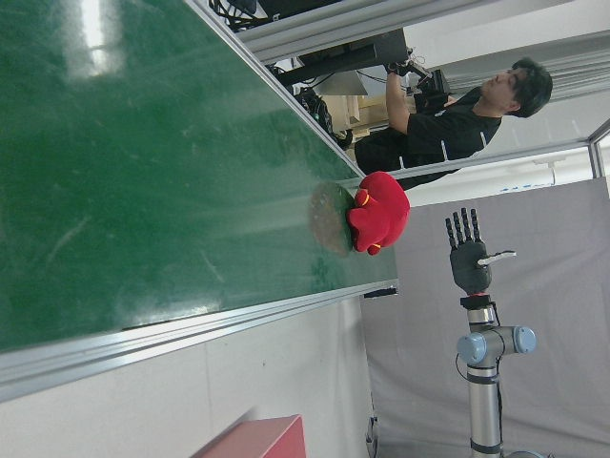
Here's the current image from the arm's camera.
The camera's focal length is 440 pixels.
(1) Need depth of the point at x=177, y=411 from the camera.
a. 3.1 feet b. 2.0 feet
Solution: b
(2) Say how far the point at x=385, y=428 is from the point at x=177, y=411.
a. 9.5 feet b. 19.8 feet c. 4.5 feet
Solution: c
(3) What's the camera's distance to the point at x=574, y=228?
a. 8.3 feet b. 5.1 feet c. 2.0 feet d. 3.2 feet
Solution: b
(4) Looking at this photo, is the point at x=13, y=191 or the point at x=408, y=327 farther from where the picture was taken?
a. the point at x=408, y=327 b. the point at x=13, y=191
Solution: a
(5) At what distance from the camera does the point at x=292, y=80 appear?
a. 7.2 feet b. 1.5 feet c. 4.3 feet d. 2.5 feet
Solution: c
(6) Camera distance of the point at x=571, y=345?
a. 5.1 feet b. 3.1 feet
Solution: a
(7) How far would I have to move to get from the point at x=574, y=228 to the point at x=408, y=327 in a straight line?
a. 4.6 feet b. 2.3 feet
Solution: b
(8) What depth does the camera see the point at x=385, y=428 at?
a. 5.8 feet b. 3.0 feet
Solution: a
